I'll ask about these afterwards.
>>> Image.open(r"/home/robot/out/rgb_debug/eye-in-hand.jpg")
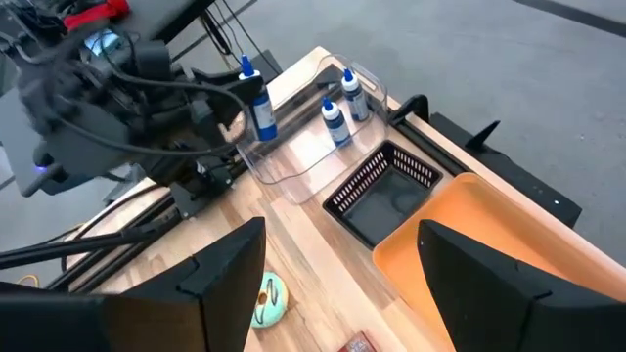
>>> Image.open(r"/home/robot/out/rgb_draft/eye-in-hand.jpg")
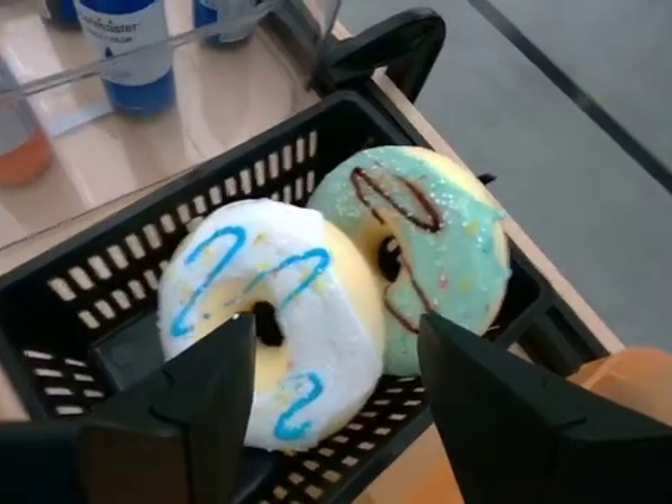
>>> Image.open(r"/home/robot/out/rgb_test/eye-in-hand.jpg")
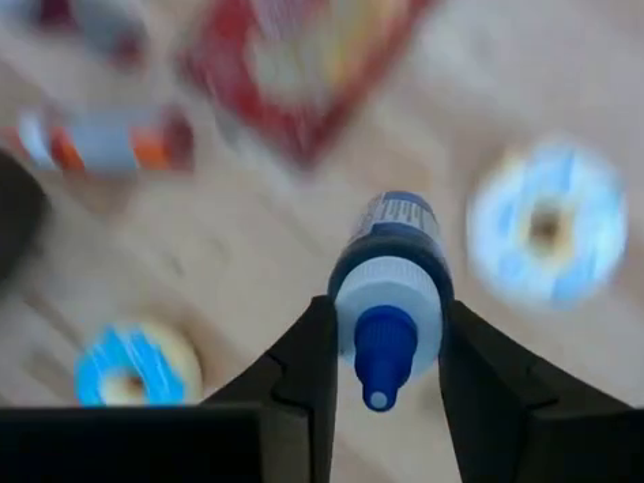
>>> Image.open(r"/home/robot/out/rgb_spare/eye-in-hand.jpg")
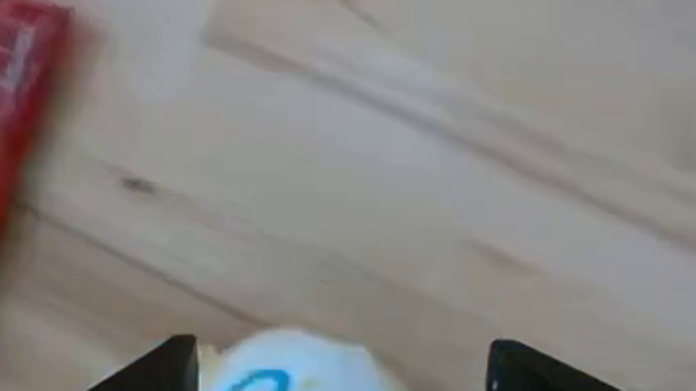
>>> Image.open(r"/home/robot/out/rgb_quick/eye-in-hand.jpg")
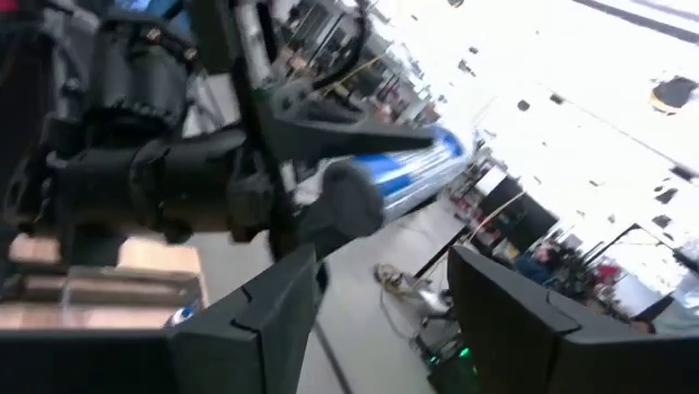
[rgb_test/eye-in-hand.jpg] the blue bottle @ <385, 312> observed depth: 4 inches
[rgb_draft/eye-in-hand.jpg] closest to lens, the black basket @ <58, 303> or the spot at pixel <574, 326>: the black basket @ <58, 303>
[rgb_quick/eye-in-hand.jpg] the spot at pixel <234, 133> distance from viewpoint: 7 inches
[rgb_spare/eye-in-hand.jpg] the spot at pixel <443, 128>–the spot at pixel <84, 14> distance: 5 inches
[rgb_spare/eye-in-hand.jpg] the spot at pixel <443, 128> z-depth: 8 inches
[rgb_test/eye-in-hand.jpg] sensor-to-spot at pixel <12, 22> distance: 12 inches
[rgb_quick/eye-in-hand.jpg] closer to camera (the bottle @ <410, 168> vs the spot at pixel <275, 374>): the spot at pixel <275, 374>
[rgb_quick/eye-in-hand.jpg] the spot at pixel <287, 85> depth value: 7 inches
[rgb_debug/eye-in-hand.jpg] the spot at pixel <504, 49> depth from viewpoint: 64 inches
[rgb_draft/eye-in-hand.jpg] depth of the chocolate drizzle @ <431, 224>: 6 inches
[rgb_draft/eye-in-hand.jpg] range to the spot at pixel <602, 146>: 61 inches
